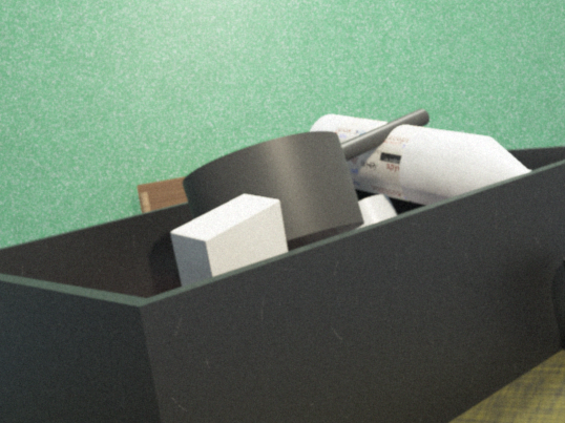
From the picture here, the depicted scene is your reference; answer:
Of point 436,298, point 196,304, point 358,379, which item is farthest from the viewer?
point 436,298

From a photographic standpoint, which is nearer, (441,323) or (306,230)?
(441,323)

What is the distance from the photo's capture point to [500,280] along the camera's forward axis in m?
0.651

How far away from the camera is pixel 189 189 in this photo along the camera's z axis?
2.494 ft

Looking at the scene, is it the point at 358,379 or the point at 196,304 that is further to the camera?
the point at 358,379

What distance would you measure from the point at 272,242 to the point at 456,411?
203 millimetres

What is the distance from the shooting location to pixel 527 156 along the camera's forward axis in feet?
2.912

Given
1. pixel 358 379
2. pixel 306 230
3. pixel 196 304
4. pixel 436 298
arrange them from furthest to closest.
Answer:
1. pixel 306 230
2. pixel 436 298
3. pixel 358 379
4. pixel 196 304

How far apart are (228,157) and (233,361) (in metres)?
0.289

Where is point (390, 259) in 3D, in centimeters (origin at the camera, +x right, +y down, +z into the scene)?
(7.9, 3.5, 56.1)

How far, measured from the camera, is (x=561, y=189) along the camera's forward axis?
0.715 meters

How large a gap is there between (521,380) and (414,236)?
186 mm

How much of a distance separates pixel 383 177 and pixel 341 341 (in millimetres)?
389

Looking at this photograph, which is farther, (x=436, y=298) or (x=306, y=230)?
(x=306, y=230)

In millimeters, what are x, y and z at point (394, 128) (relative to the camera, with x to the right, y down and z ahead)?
(131, -97, 897)

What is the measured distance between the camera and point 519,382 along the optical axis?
65.9 cm

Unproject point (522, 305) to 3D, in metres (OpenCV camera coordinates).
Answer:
(0.211, 0.083, 0.673)

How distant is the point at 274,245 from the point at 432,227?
0.458ft

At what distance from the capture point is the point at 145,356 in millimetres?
434

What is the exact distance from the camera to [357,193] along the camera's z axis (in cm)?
109.3

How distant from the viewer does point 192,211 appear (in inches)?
30.37

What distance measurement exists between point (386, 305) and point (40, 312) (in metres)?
0.246

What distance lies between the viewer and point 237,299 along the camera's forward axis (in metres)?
0.471
